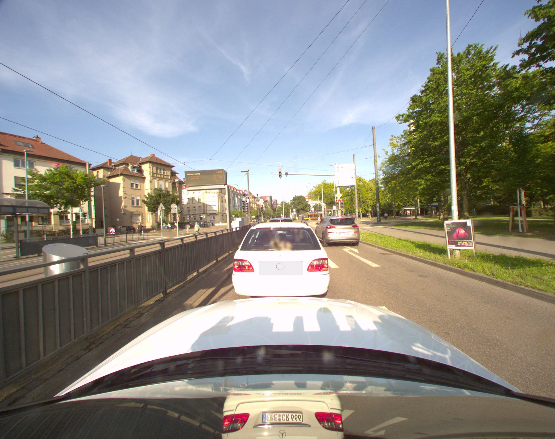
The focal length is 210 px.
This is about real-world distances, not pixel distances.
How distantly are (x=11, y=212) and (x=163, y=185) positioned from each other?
147 ft

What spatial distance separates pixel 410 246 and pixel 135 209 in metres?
53.2

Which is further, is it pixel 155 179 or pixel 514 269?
pixel 155 179

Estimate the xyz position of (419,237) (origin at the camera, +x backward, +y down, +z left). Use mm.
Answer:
(-11574, 1046, -7700)

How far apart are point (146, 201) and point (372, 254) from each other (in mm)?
44335

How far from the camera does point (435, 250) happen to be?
779cm

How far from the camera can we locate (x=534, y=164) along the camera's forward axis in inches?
408

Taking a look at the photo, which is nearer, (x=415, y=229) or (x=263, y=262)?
(x=263, y=262)

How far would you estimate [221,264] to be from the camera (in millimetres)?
6440

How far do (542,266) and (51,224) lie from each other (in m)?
51.0

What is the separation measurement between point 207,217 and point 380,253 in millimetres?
72929

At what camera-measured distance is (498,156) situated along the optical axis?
12617mm

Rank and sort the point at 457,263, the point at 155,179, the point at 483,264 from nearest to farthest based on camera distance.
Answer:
the point at 483,264 → the point at 457,263 → the point at 155,179

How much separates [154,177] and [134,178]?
12.7ft

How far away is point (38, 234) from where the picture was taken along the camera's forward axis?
95.9 ft

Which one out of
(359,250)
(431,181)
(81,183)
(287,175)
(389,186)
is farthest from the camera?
(81,183)

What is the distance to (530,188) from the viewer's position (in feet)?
46.2

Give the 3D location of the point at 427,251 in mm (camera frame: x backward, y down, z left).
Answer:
(-7872, 1230, -5553)

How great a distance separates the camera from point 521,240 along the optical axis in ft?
27.8

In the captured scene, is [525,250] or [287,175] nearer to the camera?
[525,250]

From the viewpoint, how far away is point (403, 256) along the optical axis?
7.95 m

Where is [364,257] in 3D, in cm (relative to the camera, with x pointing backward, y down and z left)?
(-804, 148, -321)

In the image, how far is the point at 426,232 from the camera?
1366cm
